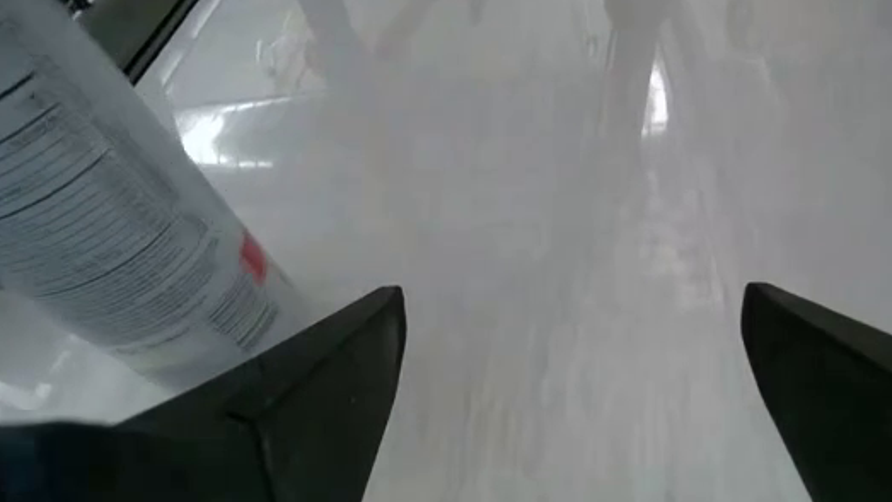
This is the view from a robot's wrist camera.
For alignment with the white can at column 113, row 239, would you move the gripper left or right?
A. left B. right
A.
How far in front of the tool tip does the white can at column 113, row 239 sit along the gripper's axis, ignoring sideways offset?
29 millimetres
